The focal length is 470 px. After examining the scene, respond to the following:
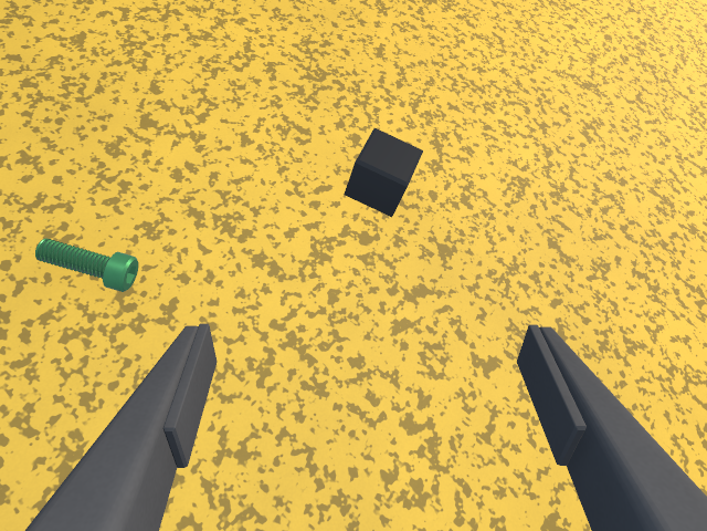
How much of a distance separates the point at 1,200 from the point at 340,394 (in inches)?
5.43

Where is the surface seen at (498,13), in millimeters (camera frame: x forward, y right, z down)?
(313, 96, -166)

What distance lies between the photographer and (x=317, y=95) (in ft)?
0.764

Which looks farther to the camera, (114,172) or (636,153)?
(636,153)

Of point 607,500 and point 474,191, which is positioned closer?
point 607,500

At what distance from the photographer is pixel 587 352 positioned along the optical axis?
0.635 feet

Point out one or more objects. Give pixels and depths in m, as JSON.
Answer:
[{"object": "block", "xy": [382, 172], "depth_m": 0.186}, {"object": "bolt", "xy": [91, 263], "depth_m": 0.155}]

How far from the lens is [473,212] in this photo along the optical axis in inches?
8.57

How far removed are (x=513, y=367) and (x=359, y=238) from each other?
7.9 cm

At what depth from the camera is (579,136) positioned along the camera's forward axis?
0.871 ft

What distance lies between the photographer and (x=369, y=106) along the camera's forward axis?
23.8 centimetres

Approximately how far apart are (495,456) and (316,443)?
0.205ft

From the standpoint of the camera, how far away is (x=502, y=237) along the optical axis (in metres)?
0.214

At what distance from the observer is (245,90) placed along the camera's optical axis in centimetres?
22.3

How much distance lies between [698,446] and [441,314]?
0.111m

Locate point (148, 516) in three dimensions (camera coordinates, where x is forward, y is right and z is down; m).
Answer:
(0.079, -0.034, 0.042)

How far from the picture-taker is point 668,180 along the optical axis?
0.264 metres

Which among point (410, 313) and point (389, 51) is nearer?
point (410, 313)
